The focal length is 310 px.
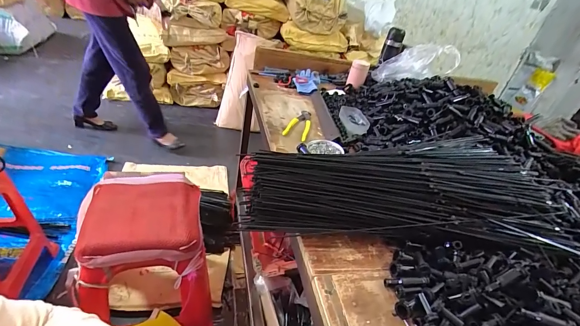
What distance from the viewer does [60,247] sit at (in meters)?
1.203

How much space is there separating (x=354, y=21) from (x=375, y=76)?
1.107 m

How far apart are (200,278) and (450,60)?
39.88 inches

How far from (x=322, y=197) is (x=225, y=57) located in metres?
1.876

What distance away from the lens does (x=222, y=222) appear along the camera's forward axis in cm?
135.6

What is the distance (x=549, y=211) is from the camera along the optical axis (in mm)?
545

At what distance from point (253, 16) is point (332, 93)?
48.43 inches

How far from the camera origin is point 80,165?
155.0cm

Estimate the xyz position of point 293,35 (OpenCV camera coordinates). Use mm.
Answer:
(24, -806, 1979)

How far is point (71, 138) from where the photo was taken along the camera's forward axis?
1.751m

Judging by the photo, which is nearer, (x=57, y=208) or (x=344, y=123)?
(x=344, y=123)

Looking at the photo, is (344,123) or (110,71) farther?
(110,71)

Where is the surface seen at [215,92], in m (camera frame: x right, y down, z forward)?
(-0.536, -0.503, 2.245)

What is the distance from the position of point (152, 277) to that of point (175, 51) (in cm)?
150.6

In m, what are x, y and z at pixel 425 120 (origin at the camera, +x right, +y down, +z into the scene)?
(0.362, -0.114, 0.835)

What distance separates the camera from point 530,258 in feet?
1.641

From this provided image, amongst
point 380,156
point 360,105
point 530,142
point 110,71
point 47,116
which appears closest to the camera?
point 380,156

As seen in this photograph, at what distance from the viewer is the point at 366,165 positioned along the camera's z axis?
0.562 metres

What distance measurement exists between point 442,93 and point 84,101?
1804mm

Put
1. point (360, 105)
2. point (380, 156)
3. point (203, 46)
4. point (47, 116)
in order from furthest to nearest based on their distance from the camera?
point (203, 46)
point (47, 116)
point (360, 105)
point (380, 156)

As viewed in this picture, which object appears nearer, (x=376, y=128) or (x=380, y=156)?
(x=380, y=156)

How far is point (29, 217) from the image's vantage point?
1089mm

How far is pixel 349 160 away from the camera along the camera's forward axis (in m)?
0.563
